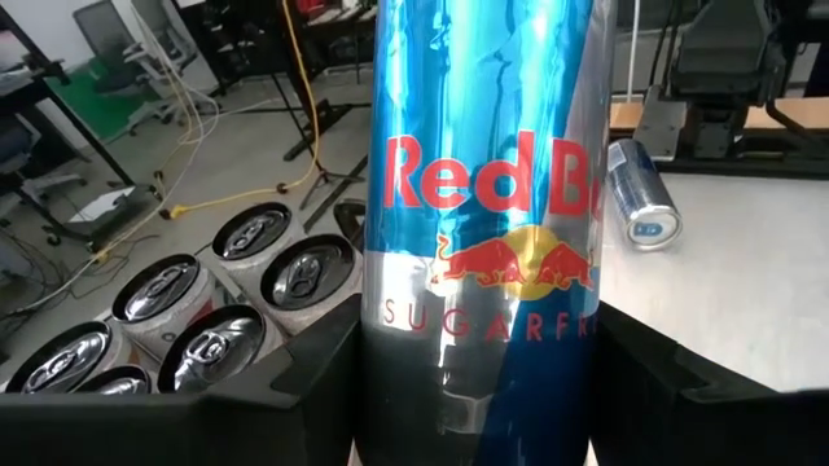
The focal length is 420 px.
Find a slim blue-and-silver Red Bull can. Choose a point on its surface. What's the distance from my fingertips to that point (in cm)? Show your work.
Where the fingertips would meet: pixel (457, 309), depth ~ 11.0 cm
Slim blue-and-silver Red Bull can: pixel (494, 66), depth ~ 7.1 cm
Ahead = object depth - fingertip depth = 7.1 - 11.0 = -3.9 cm
Right of the fingertips ~ 0.3 cm
Down from the fingertips ~ -4.8 cm
Straight-line distance = sqrt(ahead**2 + right**2 + down**2) = sqrt((-3.9)**2 + 0.3**2 + (-4.8)**2) = 6.2 cm
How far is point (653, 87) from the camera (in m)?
0.596
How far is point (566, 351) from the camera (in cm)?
7.6
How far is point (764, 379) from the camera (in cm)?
30.2
